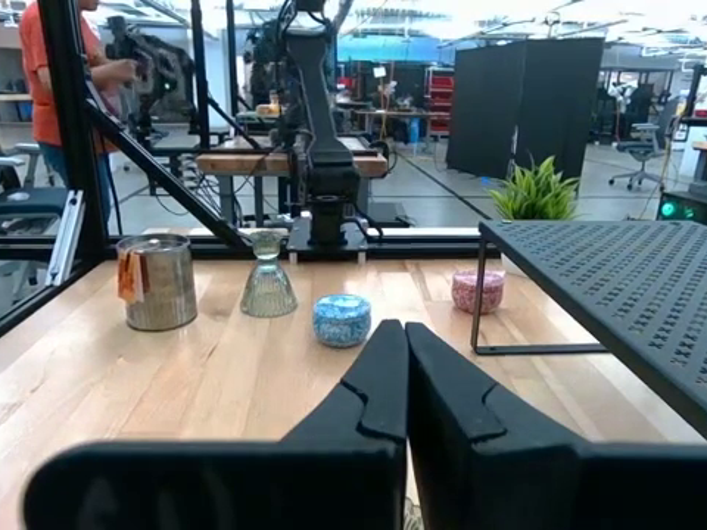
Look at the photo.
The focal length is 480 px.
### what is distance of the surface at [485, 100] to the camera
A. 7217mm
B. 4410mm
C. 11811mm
B.

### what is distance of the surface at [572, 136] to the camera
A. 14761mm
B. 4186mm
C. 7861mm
B.

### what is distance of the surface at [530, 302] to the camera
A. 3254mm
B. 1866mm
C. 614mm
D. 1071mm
C.

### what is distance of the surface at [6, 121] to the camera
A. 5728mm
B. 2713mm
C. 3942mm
C.

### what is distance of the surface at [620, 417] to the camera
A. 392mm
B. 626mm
A.

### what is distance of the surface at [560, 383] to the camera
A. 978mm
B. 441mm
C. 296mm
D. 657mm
B.

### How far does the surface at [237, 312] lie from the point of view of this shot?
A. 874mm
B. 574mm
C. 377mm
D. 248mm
B.

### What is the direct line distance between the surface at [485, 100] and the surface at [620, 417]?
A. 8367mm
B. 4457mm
B.

